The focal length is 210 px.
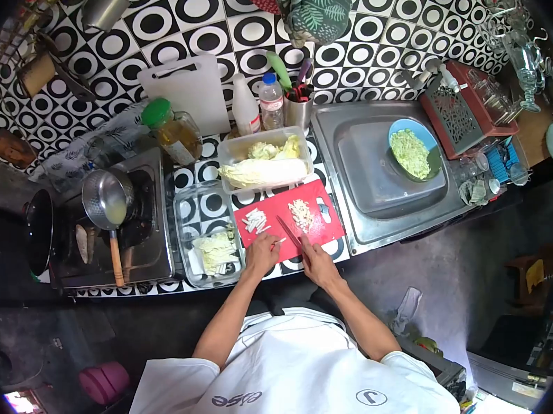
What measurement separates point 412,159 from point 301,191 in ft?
1.22

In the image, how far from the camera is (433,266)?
4.343ft

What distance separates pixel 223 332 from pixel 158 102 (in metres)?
0.54

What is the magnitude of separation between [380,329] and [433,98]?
2.757 feet

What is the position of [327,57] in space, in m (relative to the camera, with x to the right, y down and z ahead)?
(0.142, -0.410, 0.466)

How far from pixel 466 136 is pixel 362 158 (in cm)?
44.9

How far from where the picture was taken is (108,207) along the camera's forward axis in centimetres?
48.4

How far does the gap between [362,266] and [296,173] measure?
105.3 cm

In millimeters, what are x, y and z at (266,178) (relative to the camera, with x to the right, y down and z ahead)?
(-24, -71, 533)

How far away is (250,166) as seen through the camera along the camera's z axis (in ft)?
1.65

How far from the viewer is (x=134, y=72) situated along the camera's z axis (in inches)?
13.54

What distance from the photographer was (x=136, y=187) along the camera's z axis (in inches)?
20.87

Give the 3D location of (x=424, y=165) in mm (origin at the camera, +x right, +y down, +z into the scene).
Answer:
(465, -132, 544)

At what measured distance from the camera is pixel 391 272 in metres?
1.32

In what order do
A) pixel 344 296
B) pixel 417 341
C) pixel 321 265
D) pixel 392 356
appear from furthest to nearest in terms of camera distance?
pixel 417 341 → pixel 321 265 → pixel 344 296 → pixel 392 356

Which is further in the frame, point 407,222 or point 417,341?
point 417,341

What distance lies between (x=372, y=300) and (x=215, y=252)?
4.166 feet

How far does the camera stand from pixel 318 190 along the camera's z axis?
62.0 cm

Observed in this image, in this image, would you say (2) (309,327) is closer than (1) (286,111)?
Yes

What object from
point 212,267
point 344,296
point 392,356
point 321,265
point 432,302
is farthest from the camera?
point 432,302

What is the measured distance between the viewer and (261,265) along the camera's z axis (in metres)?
0.50

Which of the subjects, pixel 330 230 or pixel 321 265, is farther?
pixel 330 230

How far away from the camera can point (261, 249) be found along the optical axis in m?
0.51
